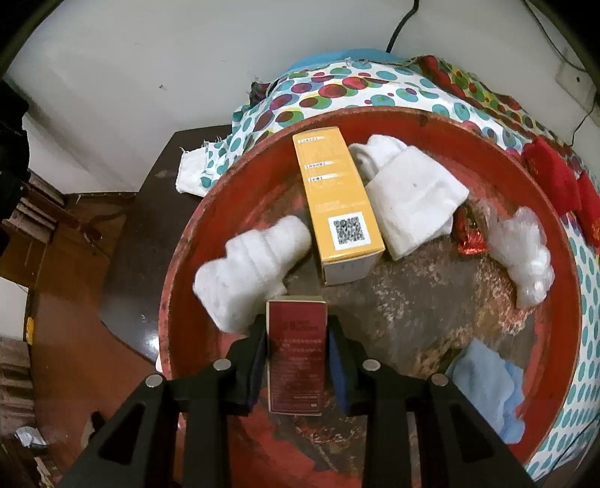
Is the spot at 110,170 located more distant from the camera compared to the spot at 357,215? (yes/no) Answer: Yes.
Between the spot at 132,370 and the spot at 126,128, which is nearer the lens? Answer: spot at 126,128
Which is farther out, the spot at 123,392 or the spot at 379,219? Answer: spot at 123,392
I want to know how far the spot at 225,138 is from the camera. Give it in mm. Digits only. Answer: 415
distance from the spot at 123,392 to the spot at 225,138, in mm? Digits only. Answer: 1231
